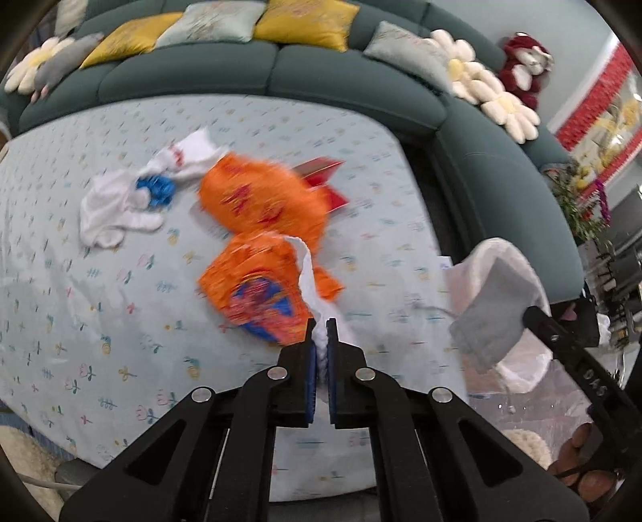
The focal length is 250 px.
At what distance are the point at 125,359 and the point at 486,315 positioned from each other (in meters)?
0.325

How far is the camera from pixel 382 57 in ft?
2.475

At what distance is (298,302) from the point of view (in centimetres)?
22.8

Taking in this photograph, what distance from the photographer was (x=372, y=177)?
0.345m

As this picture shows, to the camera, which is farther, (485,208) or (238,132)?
(485,208)

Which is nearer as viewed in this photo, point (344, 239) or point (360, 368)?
point (360, 368)

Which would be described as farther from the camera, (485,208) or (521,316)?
(485,208)

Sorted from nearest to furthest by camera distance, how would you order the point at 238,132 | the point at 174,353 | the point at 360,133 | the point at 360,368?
the point at 360,368
the point at 174,353
the point at 238,132
the point at 360,133

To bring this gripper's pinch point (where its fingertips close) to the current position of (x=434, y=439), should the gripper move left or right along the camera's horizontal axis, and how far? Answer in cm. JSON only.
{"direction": "right", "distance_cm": 3.3}

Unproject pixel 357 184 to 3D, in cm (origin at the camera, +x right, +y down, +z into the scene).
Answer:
(4.9, -10.5, 32.8)

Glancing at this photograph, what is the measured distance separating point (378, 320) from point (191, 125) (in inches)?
15.32

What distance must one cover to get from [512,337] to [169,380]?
0.292 m

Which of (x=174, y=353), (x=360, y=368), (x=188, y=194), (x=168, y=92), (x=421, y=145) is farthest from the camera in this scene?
(x=421, y=145)

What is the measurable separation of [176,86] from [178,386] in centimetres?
88.0

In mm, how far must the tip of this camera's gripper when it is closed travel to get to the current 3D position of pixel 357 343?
112

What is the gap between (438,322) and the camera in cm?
26.1

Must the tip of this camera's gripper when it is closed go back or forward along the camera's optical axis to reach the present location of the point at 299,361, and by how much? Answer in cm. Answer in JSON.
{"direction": "back", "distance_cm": 4.4}

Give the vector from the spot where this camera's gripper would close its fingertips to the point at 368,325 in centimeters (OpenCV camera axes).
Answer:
(4.7, 2.9, 11.0)

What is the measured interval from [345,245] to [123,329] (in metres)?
0.250

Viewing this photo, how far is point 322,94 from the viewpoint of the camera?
70.1 centimetres

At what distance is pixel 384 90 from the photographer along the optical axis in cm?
72.3

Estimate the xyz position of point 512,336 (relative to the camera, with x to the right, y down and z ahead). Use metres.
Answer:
(0.158, 0.063, 0.153)

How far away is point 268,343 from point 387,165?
32.0 centimetres

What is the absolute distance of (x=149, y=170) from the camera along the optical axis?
219mm

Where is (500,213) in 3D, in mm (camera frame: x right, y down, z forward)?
(517, -137, 572)

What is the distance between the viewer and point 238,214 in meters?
0.230

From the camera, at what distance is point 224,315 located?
0.681 feet
